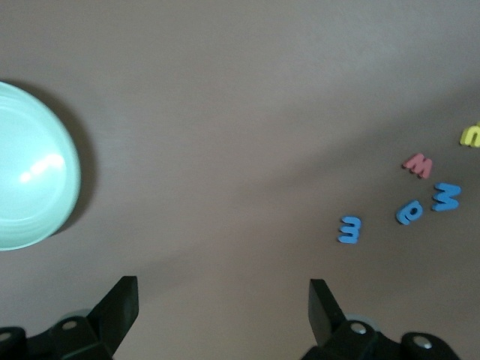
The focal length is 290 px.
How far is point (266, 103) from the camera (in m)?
0.359
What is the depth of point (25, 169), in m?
0.351
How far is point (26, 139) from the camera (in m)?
0.344
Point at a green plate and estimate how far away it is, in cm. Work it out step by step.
Pixel: (39, 157)
Endpoints: (40, 101), (40, 241)
Size in pixels = 241 − 101 = 140 px
Actual size ≈ 16.4 cm
Depth = focal length × actual size / size in pixels = 290 × 16.4 / 140 = 34.0 cm
